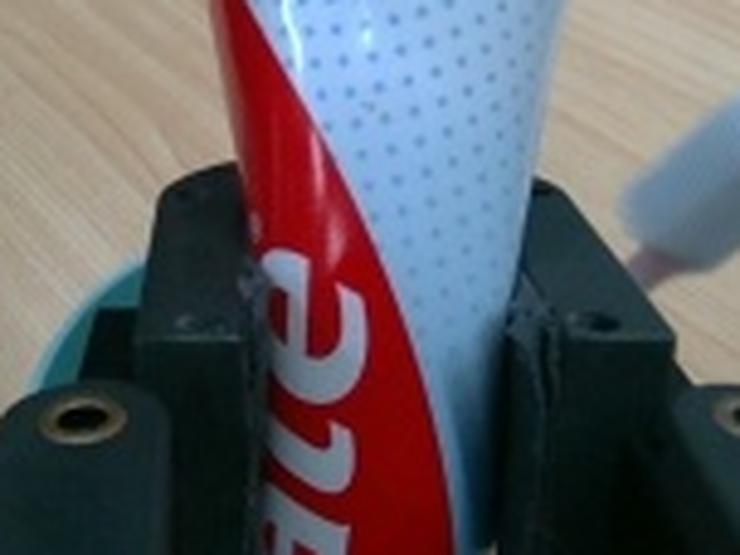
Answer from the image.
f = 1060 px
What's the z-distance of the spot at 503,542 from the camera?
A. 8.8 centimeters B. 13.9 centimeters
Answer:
A
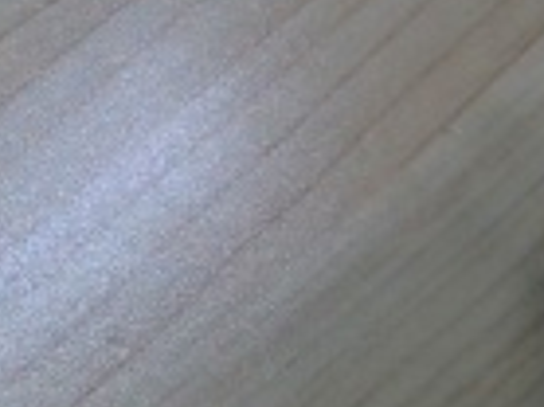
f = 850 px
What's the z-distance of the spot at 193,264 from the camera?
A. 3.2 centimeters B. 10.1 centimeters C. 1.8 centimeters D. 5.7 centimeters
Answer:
B
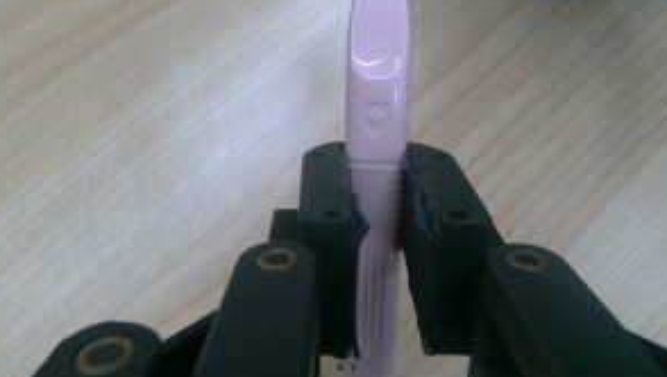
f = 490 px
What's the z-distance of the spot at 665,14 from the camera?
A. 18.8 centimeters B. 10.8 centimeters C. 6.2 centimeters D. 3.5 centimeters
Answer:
A
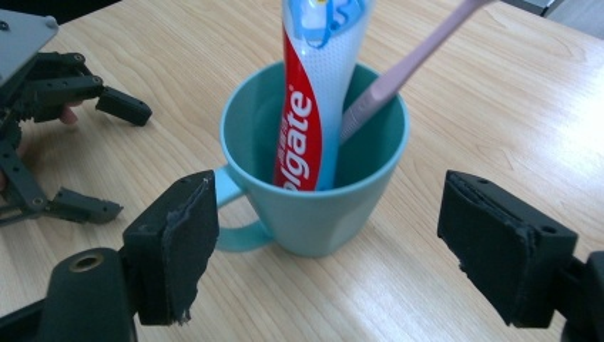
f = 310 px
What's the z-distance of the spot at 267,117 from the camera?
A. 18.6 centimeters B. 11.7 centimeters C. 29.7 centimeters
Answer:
A
